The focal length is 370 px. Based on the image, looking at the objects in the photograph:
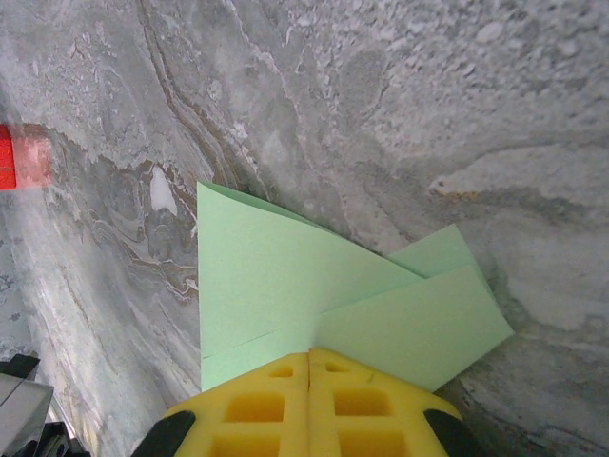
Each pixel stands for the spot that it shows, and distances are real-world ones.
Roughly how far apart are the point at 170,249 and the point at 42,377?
0.58 m

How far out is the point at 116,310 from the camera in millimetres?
214

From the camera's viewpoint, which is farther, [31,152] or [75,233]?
[31,152]

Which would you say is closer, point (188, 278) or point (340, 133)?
point (340, 133)

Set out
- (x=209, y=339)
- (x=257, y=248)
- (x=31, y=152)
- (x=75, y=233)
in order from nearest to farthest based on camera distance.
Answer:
(x=257, y=248)
(x=209, y=339)
(x=75, y=233)
(x=31, y=152)

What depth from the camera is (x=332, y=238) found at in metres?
0.08

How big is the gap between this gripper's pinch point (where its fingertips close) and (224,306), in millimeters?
36

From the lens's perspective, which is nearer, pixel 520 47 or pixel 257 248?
pixel 520 47

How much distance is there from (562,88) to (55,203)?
1.036ft

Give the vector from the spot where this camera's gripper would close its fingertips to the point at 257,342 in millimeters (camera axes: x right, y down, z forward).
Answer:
(-15, -3, 13)

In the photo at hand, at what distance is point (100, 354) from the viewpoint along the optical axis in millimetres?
267

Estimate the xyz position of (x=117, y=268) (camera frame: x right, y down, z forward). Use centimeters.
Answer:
(-10.1, 2.1, 19.8)

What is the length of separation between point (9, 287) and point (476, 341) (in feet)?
2.23

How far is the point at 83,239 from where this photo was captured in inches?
9.33

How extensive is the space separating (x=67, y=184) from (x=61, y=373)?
29.7cm

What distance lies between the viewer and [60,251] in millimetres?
294

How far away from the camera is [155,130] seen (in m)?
0.14

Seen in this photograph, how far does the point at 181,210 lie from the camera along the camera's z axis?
13.3 cm

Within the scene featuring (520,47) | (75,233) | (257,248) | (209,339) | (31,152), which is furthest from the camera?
(31,152)

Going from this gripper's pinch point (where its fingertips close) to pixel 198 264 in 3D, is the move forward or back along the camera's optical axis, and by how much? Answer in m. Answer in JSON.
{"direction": "forward", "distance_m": 0.038}

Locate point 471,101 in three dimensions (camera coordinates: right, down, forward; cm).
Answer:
(2.6, -2.0, 5.7)

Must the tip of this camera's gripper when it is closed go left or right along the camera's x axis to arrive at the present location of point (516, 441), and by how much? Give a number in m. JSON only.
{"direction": "right", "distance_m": 0.035}

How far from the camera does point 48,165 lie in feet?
0.88

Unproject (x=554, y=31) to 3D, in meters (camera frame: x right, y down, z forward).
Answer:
(0.033, -0.026, 0.048)

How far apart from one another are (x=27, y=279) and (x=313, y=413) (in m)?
0.55

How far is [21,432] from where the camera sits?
11.7cm

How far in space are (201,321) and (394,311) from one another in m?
0.08
